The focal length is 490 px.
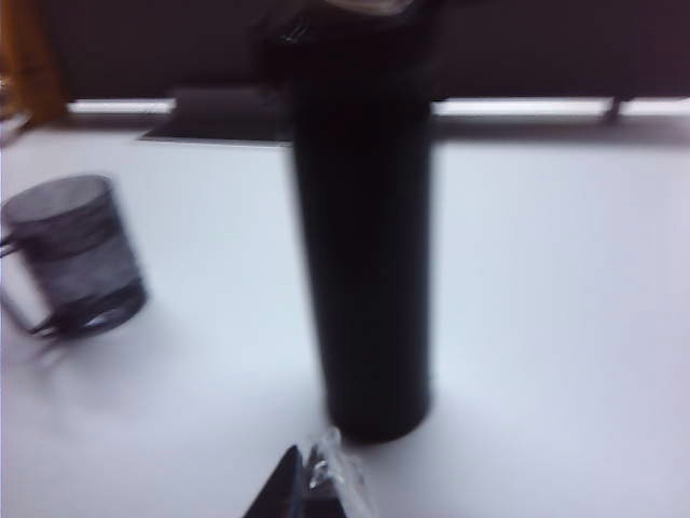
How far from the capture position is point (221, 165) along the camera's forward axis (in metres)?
0.648

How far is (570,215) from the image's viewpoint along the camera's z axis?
44.2cm

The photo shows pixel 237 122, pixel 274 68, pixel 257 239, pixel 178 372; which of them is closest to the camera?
pixel 274 68

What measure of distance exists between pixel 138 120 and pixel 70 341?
630 mm

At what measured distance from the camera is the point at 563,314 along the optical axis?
333 millimetres

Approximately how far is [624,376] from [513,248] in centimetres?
14.6

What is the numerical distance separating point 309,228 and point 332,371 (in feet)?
0.271

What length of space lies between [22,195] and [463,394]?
340mm

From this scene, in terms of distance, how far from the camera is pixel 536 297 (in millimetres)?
352

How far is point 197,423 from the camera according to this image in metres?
0.288

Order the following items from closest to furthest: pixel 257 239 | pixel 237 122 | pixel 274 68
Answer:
pixel 274 68, pixel 257 239, pixel 237 122

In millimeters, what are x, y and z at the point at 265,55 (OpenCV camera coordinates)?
(-31, -74, 179)

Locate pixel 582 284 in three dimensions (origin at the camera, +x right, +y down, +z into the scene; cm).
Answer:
(16.8, 1.9, 35.8)

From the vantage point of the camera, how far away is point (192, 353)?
341 millimetres

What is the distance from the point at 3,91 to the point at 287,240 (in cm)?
71.7

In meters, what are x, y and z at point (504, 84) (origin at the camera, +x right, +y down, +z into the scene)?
(0.204, -0.231, 0.658)

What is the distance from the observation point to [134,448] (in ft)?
0.914

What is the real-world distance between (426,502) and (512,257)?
22.2cm

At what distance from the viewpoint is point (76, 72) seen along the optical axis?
92.3 centimetres

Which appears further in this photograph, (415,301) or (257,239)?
(257,239)

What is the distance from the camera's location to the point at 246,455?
0.266m

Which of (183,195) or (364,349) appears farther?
(183,195)

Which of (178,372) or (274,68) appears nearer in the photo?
(274,68)
